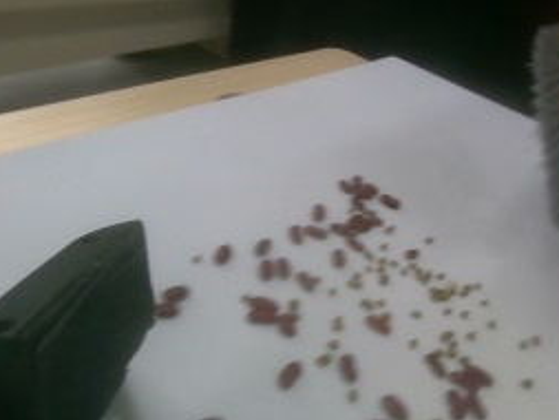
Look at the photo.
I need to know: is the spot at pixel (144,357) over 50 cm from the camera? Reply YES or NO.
NO
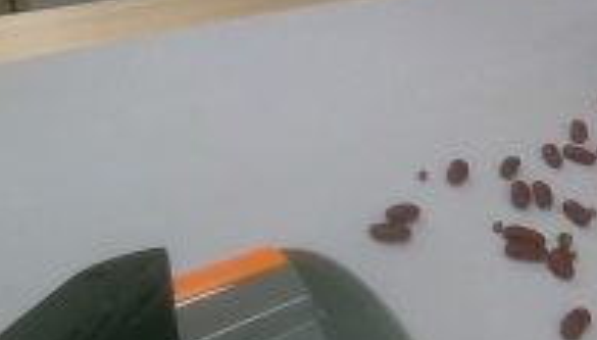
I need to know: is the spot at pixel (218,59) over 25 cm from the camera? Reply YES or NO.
YES
